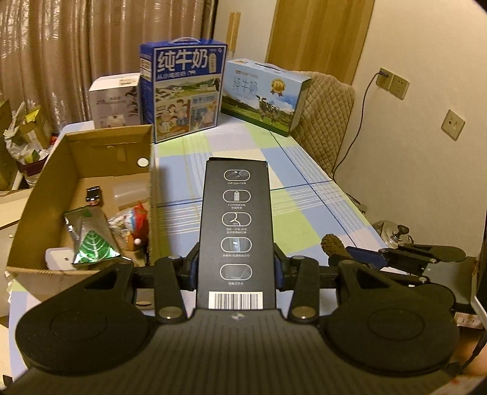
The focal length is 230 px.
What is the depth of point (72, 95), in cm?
120.0
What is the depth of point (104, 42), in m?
1.058
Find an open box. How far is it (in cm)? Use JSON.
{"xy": [91, 158], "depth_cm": 44.1}
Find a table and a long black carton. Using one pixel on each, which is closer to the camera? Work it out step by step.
Table: pixel (292, 213), depth ≈ 49.5 cm
Long black carton: pixel (236, 225), depth ≈ 12.6 cm
Depths: 12.6 < 49.5
Closer: long black carton
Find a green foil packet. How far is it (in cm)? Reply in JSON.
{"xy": [91, 240], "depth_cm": 29.9}
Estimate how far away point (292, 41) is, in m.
0.725
